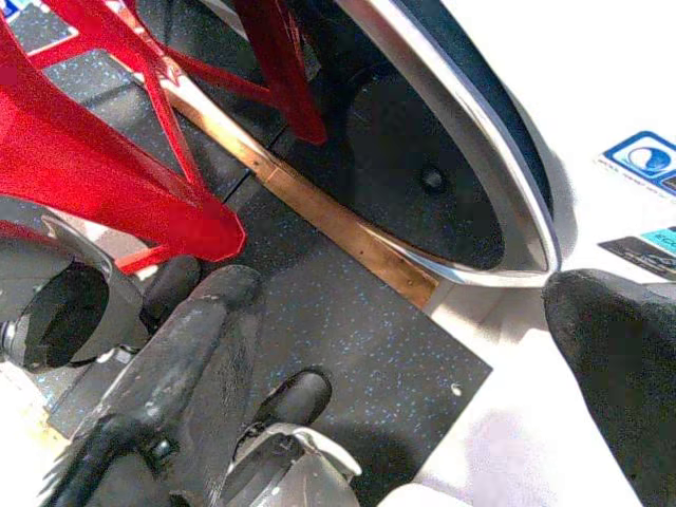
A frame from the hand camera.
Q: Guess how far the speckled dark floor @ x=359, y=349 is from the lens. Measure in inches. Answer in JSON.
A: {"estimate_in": 25.7}
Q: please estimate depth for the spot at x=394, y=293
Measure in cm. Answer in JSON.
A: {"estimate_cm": 66.3}
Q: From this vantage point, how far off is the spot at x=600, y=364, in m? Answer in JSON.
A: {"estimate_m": 0.080}
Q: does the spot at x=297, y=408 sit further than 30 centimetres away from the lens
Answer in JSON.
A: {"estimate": true}
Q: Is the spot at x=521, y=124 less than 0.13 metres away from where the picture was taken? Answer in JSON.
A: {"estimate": false}
